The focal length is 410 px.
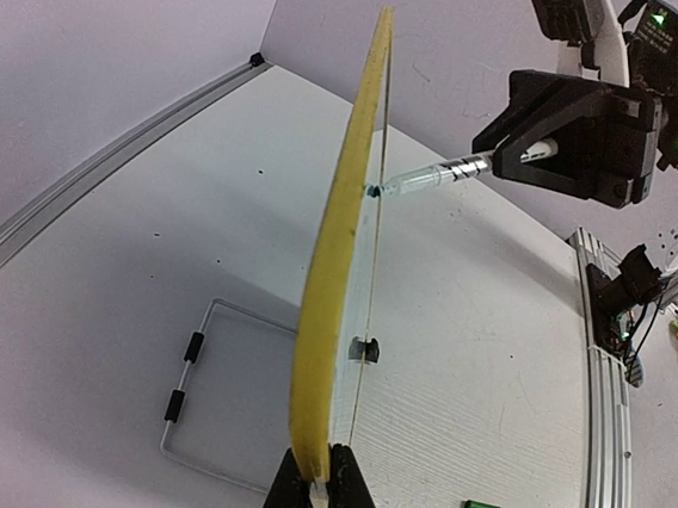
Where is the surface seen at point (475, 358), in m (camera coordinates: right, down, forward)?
(0.165, 0.125, 0.462)

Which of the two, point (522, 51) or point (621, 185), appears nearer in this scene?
point (621, 185)

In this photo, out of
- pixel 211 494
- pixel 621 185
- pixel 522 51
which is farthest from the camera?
pixel 522 51

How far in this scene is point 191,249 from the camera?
1.337 ft

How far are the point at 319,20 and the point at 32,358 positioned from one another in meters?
0.703

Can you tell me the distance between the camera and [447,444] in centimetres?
37.7

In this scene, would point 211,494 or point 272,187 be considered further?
point 272,187

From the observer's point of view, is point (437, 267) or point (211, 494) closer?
point (211, 494)

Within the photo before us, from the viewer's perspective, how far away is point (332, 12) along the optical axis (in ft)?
2.159

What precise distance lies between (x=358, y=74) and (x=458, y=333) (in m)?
0.514

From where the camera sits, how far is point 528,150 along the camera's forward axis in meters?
0.192

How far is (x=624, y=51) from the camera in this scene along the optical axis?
17.5 centimetres

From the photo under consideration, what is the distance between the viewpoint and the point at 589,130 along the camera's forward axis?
0.194 m

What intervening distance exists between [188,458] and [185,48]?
1.764 ft

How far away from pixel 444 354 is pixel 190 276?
0.957 feet

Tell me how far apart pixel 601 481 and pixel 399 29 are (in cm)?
77.2

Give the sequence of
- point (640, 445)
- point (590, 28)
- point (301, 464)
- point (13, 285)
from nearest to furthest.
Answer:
point (301, 464) → point (590, 28) → point (13, 285) → point (640, 445)

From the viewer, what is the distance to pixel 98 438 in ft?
0.859

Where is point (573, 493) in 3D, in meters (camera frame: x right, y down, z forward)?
(0.294, 0.295, 0.387)

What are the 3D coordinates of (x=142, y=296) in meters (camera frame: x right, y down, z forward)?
(-0.186, 0.040, 0.353)

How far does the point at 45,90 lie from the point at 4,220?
0.150m

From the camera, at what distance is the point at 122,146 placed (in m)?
0.470

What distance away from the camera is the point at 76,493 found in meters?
0.228
